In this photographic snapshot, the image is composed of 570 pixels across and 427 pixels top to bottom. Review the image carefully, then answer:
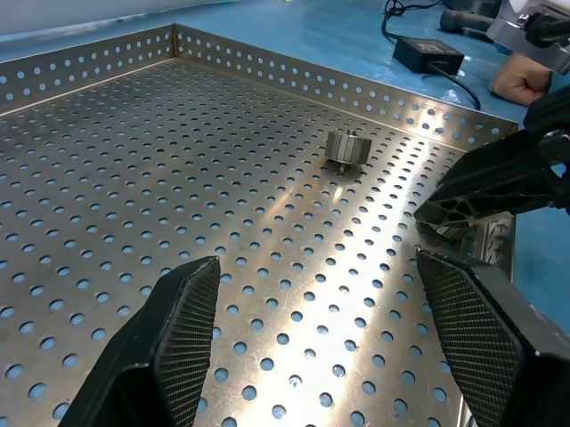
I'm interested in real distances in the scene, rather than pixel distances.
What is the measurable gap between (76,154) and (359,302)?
0.797ft

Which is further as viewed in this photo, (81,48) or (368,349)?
(81,48)

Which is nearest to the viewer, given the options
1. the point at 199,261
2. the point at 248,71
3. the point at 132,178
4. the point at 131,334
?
the point at 131,334

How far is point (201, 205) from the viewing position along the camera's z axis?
24.7cm

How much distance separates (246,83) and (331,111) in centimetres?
11.0

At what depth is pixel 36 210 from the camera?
8.93 inches

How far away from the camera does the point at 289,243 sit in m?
0.230

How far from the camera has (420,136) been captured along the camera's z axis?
35.7 centimetres

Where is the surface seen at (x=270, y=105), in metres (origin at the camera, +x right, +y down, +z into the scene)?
(-0.017, -0.118, 0.375)

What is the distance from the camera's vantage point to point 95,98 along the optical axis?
13.78 inches

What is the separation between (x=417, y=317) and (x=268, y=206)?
121 mm

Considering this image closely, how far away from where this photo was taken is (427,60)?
1.565ft

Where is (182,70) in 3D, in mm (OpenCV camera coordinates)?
(-125, -175, 422)

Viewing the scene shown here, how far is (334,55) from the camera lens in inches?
19.73

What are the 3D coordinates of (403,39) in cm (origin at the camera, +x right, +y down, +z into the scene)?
(17.0, -25.7, 50.9)

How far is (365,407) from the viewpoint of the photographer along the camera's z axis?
15.7 cm

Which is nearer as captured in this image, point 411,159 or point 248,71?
point 411,159

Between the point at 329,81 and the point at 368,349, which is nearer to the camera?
the point at 368,349

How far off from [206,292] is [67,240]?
0.159 metres

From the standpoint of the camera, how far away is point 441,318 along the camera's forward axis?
3.64 inches

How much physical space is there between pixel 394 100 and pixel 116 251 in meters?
0.293

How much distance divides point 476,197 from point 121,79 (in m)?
0.373

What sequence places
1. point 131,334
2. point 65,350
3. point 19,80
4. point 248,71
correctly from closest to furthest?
1. point 131,334
2. point 65,350
3. point 19,80
4. point 248,71
